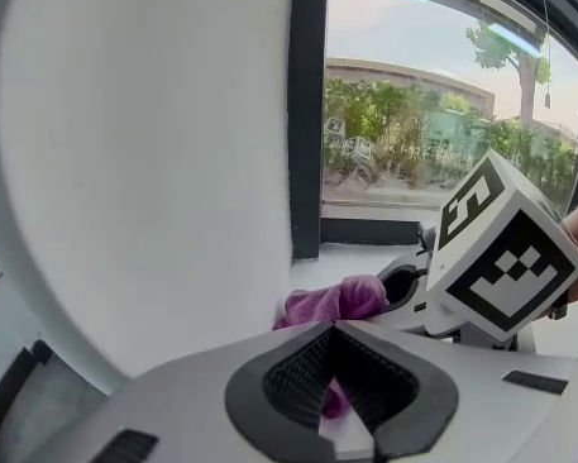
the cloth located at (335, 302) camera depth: 161mm
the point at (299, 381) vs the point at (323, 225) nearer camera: the point at (299, 381)
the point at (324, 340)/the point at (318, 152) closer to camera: the point at (324, 340)
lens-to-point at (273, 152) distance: 184mm
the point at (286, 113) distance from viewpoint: 211mm
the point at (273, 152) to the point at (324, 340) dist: 168mm
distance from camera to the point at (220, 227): 104mm
